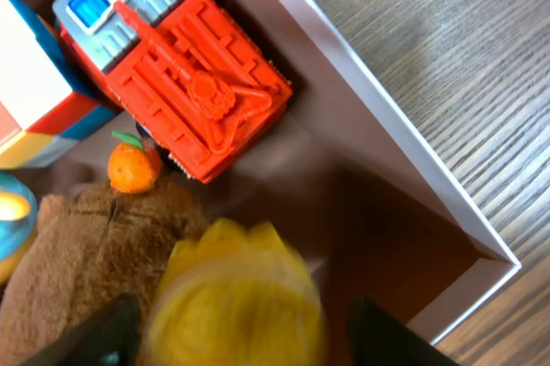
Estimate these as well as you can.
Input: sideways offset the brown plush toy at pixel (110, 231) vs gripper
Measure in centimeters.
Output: Should be 4.6 centimeters to the left.
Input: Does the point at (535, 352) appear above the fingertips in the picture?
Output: No.
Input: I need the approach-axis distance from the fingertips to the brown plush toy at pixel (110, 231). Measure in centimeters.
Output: 2.9 centimeters or so.
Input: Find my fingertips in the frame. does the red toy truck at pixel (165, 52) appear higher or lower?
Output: The red toy truck at pixel (165, 52) is higher in the frame.
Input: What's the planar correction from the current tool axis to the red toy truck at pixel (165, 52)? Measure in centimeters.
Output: Move the gripper 2.3 centimeters to the left and 6.4 centimeters up.
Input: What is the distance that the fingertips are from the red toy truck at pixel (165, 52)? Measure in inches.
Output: It's 3.1 inches.
